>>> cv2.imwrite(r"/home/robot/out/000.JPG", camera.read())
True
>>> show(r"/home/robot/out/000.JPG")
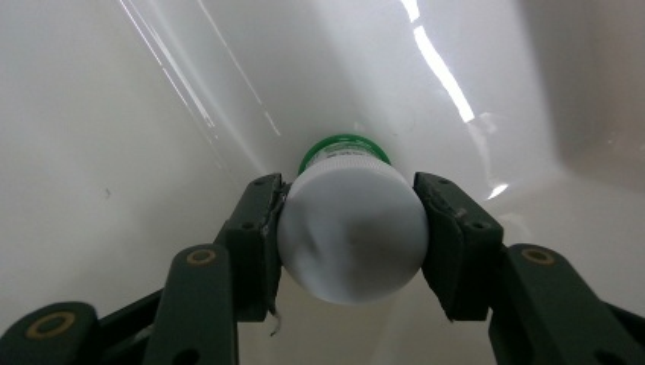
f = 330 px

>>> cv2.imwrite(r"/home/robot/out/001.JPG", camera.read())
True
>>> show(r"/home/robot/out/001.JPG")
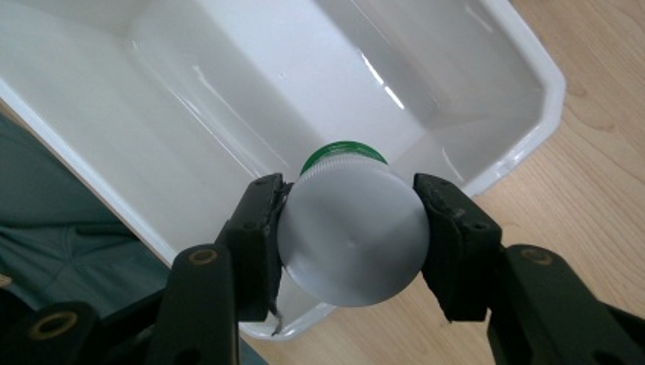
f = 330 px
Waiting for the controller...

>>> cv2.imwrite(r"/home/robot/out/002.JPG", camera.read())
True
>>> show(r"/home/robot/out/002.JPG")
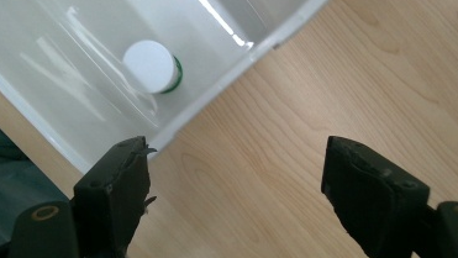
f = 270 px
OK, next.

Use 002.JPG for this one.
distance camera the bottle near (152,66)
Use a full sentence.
Along the camera's viewing axis, the bottle near (152,66) is 209 millimetres out.
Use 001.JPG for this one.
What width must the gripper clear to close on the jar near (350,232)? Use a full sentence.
The physical width of the jar near (350,232) comes out to 39 millimetres.
